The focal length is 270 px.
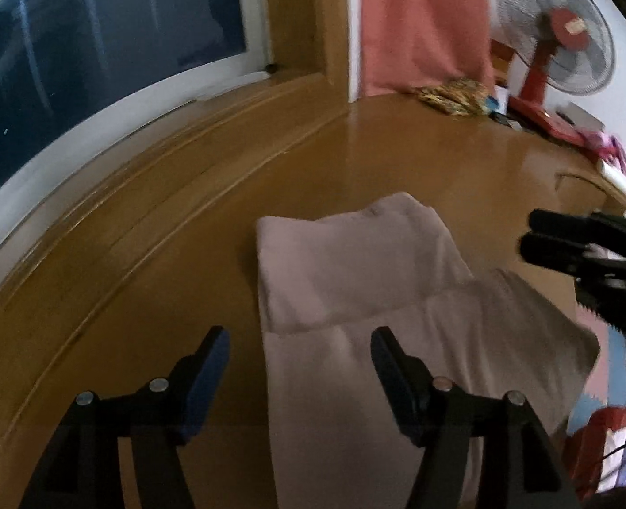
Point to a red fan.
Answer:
(555, 34)

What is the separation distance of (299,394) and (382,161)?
0.952 feet

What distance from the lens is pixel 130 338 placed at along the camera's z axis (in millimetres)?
183

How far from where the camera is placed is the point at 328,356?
0.167 meters

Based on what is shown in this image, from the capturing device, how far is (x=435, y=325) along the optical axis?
0.177m

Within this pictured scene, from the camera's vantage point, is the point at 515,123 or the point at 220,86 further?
the point at 515,123

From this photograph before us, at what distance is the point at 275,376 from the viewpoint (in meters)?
0.161

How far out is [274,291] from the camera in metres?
0.203

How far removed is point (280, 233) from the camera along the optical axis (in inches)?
9.22

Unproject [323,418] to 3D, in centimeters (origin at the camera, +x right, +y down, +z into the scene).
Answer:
(0.7, 9.7, 14.1)

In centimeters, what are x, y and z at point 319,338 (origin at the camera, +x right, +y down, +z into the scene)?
(0.4, 5.6, 17.7)

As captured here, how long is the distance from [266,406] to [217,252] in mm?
146

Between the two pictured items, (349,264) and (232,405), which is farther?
(349,264)

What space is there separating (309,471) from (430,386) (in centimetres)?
10.0

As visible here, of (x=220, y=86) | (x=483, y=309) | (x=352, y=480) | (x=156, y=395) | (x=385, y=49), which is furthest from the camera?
(x=385, y=49)

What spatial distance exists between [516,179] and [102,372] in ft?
1.820

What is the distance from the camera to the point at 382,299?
0.197 m

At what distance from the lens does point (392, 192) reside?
0.290 m
